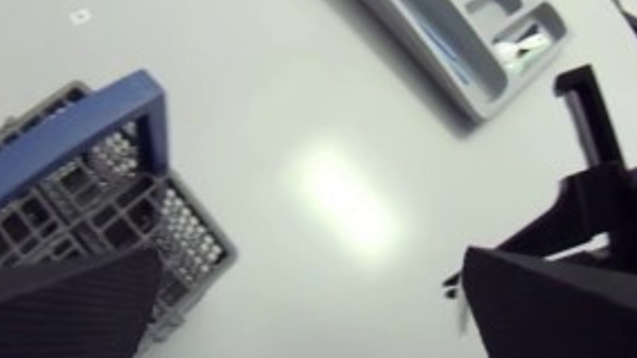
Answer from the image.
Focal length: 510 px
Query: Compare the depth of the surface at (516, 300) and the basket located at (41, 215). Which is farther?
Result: I think the basket located at (41, 215).
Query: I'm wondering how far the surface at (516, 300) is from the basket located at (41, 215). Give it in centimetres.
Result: The distance is about 24.5 centimetres.
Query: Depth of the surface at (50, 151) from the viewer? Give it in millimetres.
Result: Around 169 millimetres.
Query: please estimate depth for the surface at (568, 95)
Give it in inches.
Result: About 8.8 inches from the camera.
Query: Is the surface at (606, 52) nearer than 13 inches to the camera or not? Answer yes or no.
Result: no
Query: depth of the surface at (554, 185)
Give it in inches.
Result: I'd estimate 21.6 inches.
